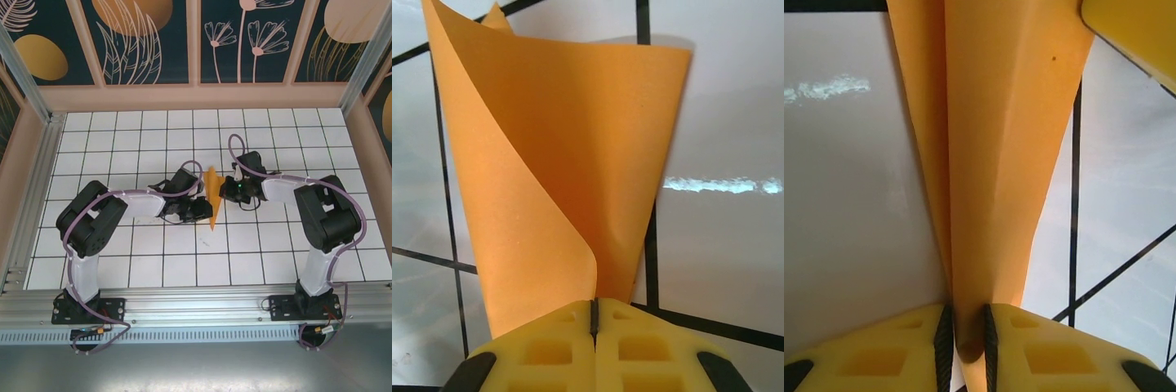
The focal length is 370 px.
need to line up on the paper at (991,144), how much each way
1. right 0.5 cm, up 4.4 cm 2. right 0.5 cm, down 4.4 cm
1. right 0.5 cm, up 4.4 cm

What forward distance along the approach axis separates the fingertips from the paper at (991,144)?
0.8 cm

